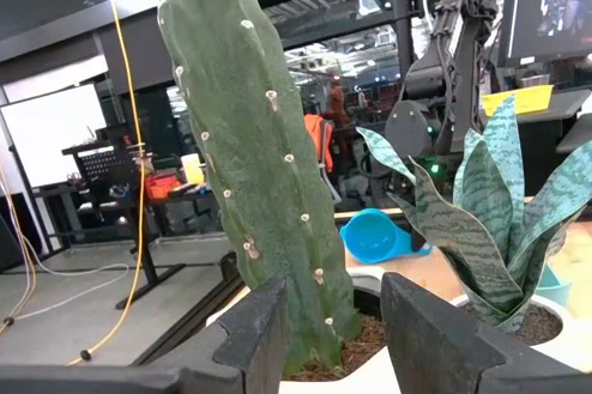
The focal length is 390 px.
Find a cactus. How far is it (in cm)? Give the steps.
Pixel: (247, 169)
Edges: (213, 195), (317, 161)
Span in pixels = √((317 − 213)² + (195 − 161)²) = 109 px
Actual span ≈ 5.7 cm
Distance from the camera = focal length × actual span / span in pixels = 390 × 5.7 / 109 = 20.4 cm
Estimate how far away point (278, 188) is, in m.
0.195
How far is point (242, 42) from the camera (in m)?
0.176
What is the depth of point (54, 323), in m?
2.554
